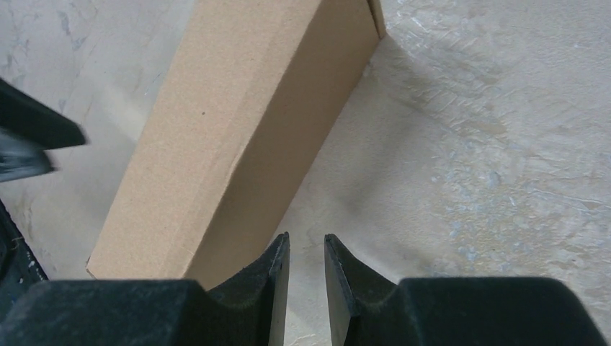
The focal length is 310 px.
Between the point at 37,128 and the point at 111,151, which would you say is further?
the point at 111,151

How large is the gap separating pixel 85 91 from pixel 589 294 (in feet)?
1.449

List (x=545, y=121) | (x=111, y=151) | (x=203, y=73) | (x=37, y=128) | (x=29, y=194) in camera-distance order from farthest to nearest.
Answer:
(x=29, y=194) → (x=111, y=151) → (x=37, y=128) → (x=545, y=121) → (x=203, y=73)

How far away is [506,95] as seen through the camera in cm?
15.7

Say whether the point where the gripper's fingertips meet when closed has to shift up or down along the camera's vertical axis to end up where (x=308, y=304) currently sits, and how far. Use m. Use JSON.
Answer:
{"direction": "down", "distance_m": 0.058}

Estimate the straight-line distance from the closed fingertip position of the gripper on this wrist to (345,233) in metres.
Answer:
0.053

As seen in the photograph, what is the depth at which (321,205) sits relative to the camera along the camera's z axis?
20.3 cm

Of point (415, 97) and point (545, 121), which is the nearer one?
point (545, 121)

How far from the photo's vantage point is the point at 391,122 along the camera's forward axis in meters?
0.184

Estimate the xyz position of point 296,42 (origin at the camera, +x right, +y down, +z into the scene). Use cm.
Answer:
(-0.5, -4.7, 11.0)

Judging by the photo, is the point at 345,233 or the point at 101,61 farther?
the point at 101,61

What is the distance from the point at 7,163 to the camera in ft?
0.488

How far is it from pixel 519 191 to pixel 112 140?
1.119 feet

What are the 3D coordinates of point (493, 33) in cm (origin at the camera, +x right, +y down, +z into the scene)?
(9.5, -7.5, 16.1)

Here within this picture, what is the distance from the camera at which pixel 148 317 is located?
0.031 metres

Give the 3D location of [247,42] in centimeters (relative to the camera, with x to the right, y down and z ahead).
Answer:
(-2.4, -5.0, 11.6)

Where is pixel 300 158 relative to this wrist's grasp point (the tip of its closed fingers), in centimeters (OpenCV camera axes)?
(-0.4, -3.7, 3.3)

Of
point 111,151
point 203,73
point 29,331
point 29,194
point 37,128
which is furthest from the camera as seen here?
point 29,194

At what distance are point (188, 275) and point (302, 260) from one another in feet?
0.291

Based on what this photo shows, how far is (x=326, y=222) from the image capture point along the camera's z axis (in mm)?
201

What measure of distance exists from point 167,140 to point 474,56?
0.520 ft

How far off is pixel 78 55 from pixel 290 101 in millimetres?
345

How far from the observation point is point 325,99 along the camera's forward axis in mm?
164

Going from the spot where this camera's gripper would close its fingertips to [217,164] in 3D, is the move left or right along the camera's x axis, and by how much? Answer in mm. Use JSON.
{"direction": "left", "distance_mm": 35}

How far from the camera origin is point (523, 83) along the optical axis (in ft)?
0.506

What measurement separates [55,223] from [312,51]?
0.390 metres

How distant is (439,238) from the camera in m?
0.170
